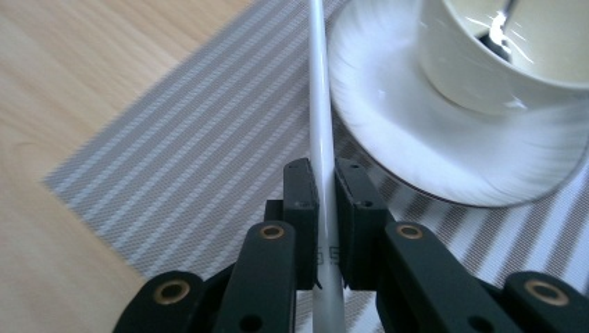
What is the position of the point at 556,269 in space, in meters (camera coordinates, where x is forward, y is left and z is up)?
(0.190, -0.166, -0.066)

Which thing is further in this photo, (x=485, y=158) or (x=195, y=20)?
(x=195, y=20)

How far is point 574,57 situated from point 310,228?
215 millimetres

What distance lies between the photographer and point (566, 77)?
18.4cm

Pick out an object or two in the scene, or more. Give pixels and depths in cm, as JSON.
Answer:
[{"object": "white saucer", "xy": [388, 131], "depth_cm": 20.4}, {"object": "thin white stick", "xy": [320, 131], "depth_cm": 11.9}]

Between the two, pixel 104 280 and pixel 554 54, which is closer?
pixel 104 280

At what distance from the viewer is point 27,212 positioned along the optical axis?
0.575ft

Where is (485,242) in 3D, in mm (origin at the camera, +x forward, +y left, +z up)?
(192, -123, -49)

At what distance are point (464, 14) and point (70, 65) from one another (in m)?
0.279

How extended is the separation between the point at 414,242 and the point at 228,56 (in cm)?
19.8

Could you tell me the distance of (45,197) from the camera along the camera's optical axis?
0.586 ft

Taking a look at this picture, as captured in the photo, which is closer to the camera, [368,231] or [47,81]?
[368,231]

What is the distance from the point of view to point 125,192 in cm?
18.3

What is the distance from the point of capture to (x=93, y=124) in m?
0.196

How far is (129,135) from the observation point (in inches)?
7.70

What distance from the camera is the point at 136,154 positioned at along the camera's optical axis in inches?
7.54

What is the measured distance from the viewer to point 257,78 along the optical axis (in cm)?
21.7
